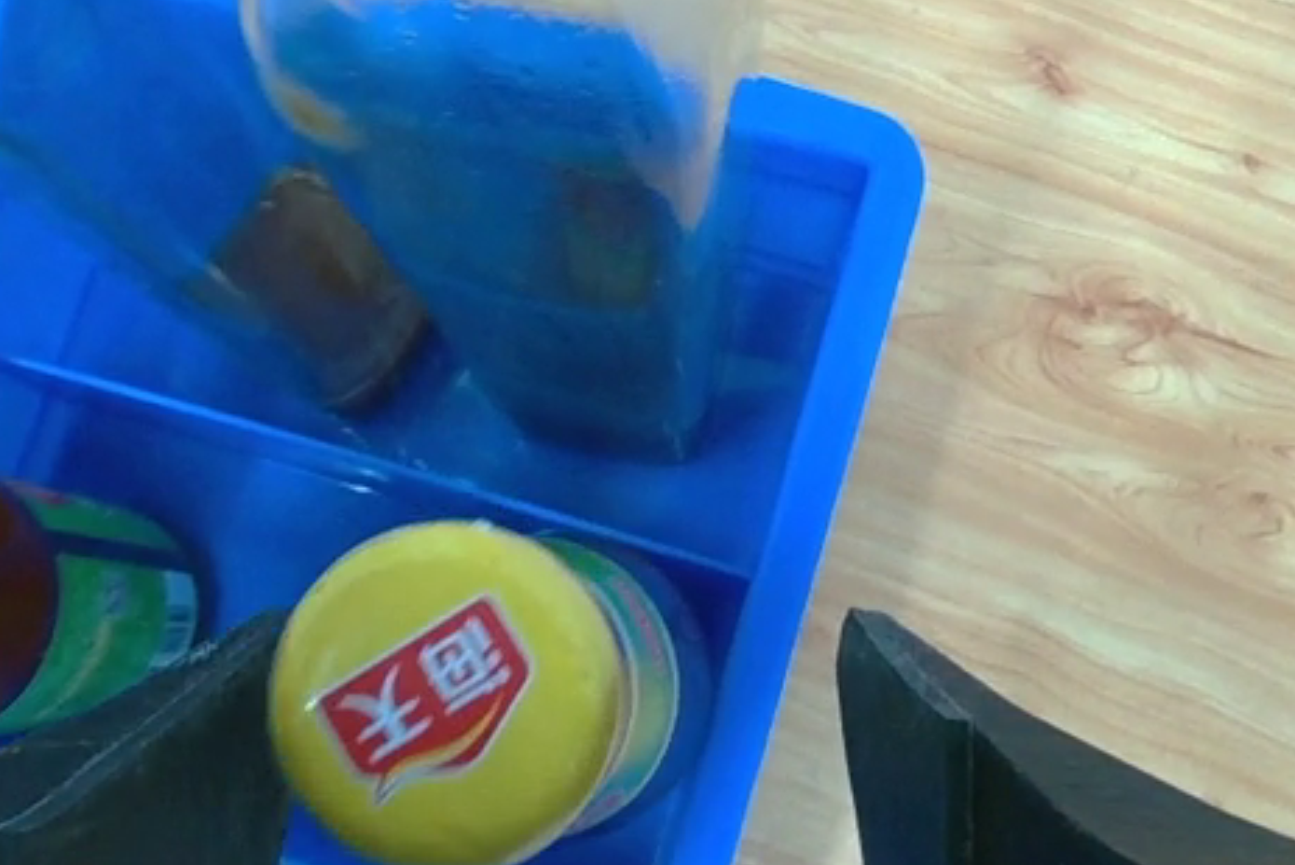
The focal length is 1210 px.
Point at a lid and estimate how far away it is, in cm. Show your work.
Pixel: (443, 690)
Endpoints: (272, 698), (619, 698)
Size in the image = 619 - 272 = 347 px
True size: about 3.2 cm
Distance = focal length * true size / size in the image = 1210 * 3.2 / 347 = 11.2 cm
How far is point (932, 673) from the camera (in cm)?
11.9
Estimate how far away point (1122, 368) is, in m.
0.308
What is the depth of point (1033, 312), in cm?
31.1
